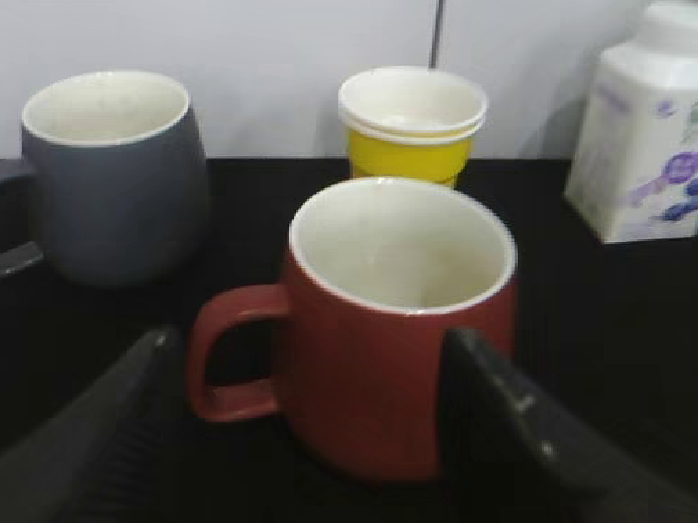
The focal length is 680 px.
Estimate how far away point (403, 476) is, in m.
0.233
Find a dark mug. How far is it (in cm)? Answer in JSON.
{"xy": [114, 166], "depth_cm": 29.9}
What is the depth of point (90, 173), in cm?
29.9
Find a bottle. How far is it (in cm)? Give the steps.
Location: (658, 118)
Edge pixels: (627, 240), (687, 1)
Apparent size = √((687 − 627)² + (240 − 1)²) = 246 px
Physical size ≈ 12.6 cm
Depth = focal length × physical size ÷ apparent size = 680 × 12.6 ÷ 246 = 34.8 cm
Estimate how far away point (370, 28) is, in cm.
39.8
